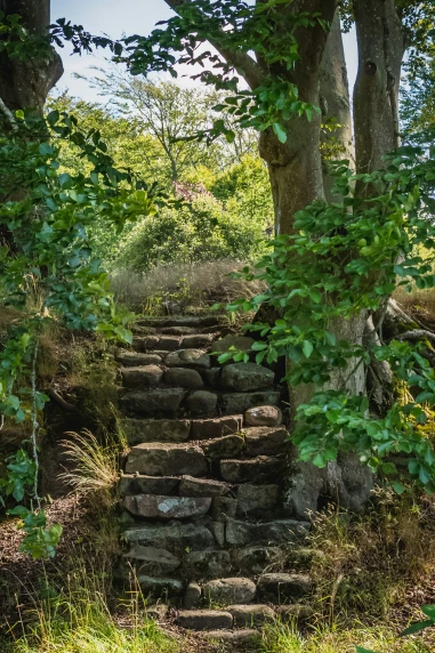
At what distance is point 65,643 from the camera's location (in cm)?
477

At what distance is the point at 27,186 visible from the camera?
2802 mm

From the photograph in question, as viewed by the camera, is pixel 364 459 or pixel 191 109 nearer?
pixel 364 459

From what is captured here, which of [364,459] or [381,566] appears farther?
[381,566]

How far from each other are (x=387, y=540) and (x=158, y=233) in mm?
7327

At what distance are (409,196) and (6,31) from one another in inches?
88.7

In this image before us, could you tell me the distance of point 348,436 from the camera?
3.43 m

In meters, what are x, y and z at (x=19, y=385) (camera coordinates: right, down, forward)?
(-1.79, 0.53, 6.47)

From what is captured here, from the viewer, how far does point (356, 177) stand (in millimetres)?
3743

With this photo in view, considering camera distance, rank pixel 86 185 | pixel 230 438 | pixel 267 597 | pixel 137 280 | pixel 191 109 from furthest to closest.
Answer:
pixel 191 109 → pixel 137 280 → pixel 230 438 → pixel 267 597 → pixel 86 185

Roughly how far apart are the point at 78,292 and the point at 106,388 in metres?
4.18

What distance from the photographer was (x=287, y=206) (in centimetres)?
614

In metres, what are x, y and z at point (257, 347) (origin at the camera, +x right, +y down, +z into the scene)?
(0.20, 0.11, 3.60)

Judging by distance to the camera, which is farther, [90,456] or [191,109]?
[191,109]

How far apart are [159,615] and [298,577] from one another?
1.07 metres

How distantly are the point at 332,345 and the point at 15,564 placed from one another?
3.42m

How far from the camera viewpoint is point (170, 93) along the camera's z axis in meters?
18.8

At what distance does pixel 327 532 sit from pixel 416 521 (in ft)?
2.25

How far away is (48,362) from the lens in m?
7.23

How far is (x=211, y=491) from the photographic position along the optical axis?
6.05m

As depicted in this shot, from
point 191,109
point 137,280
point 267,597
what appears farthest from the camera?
point 191,109

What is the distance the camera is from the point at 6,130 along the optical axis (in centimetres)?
410

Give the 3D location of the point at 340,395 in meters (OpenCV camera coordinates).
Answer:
(0.60, 0.34, 3.54)
